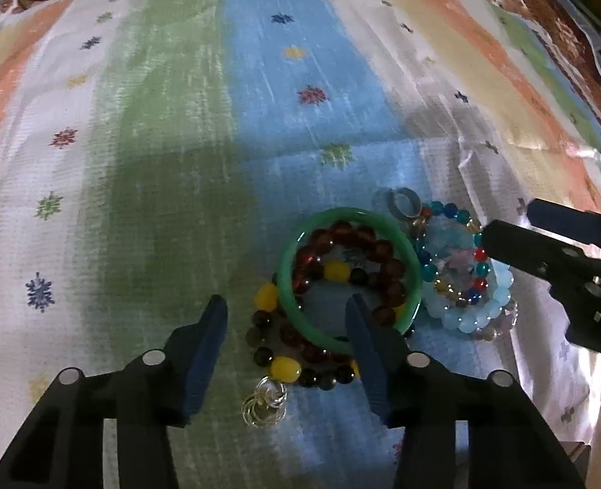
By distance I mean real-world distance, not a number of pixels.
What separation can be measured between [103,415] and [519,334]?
0.728ft

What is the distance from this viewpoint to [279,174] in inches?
6.65

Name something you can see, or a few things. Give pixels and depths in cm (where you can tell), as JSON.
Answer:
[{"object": "striped cloth", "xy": [183, 151], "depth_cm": 16.6}, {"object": "red-brown bead bracelet", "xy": [348, 231]}]

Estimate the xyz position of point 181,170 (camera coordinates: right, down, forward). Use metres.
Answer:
(-0.070, -0.043, 0.162)

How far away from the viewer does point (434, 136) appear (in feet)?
0.634

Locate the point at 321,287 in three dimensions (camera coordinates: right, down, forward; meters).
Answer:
(0.011, 0.022, 0.154)

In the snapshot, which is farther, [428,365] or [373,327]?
[373,327]

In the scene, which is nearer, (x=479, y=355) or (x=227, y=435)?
(x=227, y=435)

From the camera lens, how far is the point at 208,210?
15.7 centimetres

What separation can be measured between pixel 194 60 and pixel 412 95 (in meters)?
0.177

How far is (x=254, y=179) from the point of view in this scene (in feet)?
0.545

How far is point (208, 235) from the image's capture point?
0.501ft

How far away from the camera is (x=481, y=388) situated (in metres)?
0.067

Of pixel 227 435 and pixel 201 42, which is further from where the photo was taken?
pixel 201 42

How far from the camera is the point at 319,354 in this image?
138mm

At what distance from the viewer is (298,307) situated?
0.135 meters

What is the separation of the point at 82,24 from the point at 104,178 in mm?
241

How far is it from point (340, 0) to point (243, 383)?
1.222 ft
